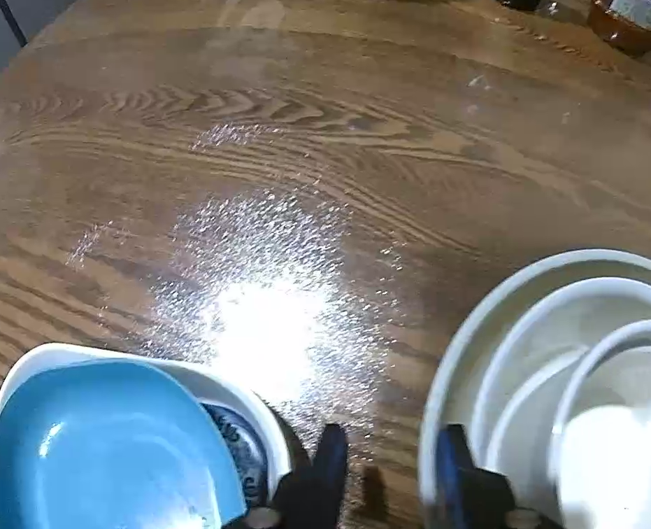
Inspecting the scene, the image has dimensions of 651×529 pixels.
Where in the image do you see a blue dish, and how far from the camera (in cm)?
(105, 467), 14.7 cm

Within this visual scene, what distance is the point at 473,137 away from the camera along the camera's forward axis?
0.220 metres

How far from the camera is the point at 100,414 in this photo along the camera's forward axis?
153mm

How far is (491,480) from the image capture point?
3.13 inches

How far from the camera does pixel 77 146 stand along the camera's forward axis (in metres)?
0.242

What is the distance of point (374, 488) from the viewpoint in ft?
0.487

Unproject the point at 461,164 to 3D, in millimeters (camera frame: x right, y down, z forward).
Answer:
(68, -54, 212)

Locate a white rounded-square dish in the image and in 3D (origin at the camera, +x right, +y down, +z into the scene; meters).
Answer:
(52, 356), at (-0.116, 0.032, 0.150)

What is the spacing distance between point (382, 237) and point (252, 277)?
61 mm

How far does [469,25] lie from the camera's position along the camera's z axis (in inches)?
10.66

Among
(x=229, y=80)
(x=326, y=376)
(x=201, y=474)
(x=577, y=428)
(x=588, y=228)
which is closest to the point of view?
(x=577, y=428)

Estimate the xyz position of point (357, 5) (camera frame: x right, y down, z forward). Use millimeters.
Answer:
(15, -198, 284)

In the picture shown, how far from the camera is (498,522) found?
0.066 metres

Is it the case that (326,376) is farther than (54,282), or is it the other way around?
(54,282)

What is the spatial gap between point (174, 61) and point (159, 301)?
182 mm

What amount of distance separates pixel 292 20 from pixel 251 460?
28.2cm

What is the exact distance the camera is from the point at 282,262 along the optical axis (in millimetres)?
193

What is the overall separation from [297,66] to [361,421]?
211 millimetres

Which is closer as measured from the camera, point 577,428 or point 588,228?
point 577,428
